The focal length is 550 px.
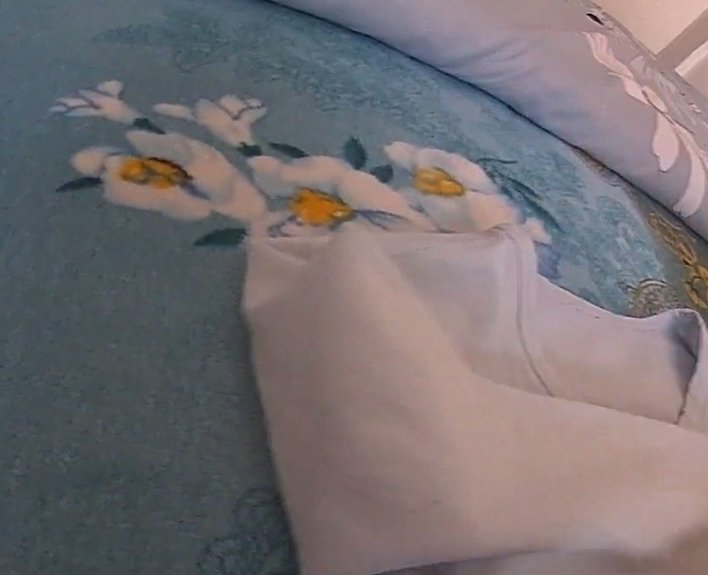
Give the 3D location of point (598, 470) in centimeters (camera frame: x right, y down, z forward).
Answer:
(7.0, 4.8, 13.7)

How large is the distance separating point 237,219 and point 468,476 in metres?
0.121

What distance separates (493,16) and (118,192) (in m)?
0.292

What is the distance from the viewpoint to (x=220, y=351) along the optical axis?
155 mm

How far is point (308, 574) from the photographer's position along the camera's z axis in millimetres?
111

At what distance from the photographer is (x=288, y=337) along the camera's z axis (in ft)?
0.491

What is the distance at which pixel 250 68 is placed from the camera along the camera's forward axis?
25.8 cm

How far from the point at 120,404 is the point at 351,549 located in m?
0.071

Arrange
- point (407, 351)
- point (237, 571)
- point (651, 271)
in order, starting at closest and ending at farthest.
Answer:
point (237, 571)
point (407, 351)
point (651, 271)

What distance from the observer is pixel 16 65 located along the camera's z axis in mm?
194

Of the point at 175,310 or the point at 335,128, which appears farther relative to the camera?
the point at 335,128

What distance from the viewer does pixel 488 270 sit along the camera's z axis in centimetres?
20.3

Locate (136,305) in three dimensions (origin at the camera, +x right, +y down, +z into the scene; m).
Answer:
(-0.063, 0.003, 0.152)

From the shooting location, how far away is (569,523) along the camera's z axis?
4.70 inches

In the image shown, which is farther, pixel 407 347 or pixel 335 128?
pixel 335 128

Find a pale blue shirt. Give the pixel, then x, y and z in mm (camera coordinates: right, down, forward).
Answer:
(472, 445), at (29, 37, 125)

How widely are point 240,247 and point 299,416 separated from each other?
72mm

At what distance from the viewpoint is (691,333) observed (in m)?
0.288
